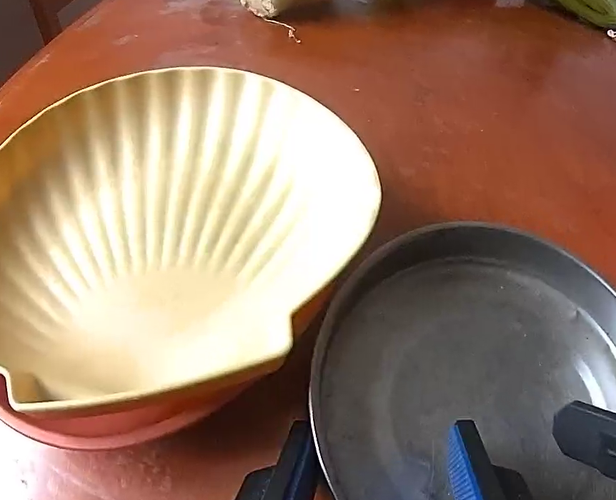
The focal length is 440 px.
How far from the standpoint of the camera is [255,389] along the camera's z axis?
134 millimetres

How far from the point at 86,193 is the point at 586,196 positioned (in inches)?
10.08

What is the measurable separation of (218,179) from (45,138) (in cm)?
7.9

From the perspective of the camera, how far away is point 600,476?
10.8 cm

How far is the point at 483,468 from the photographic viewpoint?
0.278ft

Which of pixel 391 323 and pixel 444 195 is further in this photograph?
pixel 444 195

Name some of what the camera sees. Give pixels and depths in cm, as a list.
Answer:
- round wooden table (463,121): 24.6 cm
- orange dish (106,428): 9.4 cm

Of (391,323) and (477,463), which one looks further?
(391,323)

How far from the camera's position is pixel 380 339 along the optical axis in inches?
5.48

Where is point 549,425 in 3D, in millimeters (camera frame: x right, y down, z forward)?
(83, 60, 126)

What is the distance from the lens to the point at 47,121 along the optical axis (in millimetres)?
154

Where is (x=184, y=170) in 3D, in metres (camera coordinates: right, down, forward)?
(-0.050, -0.032, 0.168)

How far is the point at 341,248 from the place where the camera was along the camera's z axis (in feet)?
0.412

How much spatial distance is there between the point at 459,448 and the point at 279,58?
0.256 m

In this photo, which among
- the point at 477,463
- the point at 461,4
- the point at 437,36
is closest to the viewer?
the point at 477,463

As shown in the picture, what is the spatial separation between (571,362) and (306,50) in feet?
0.824

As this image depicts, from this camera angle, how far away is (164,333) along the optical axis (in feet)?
0.452

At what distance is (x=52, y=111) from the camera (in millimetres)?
155
